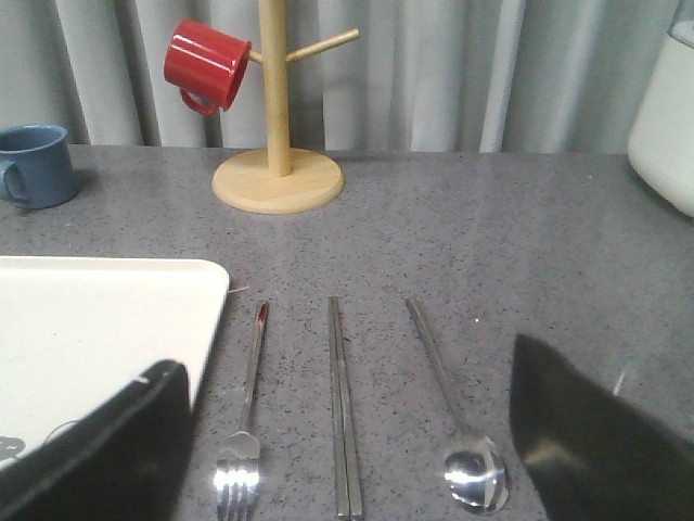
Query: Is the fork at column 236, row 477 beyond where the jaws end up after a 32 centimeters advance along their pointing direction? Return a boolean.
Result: False
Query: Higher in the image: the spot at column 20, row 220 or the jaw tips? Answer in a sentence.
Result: In the image, the spot at column 20, row 220 appears higher than the jaw tips.
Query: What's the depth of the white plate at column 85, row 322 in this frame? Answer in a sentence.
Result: The depth of the white plate at column 85, row 322 is 41.3 centimeters.
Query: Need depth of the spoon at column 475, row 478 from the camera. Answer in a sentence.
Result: From the viewpoint of this photo, the spoon at column 475, row 478 is 31.3 centimeters away.
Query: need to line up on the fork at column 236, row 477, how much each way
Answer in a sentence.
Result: To point right at the fork at column 236, row 477, I need to shift 6.5 centimeters to the left and 15.8 centimeters down.
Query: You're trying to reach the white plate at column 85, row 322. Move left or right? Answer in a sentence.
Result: The side of the gripper that the white plate at column 85, row 322 is on is the left.
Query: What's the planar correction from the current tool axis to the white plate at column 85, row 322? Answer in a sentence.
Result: To line the gripper up with the white plate at column 85, row 322 in its own frame, it should move 20.4 centimeters to the left and 12.8 centimeters down.
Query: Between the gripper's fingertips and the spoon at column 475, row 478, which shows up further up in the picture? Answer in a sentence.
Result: In the picture, the gripper's fingertips appear further up.
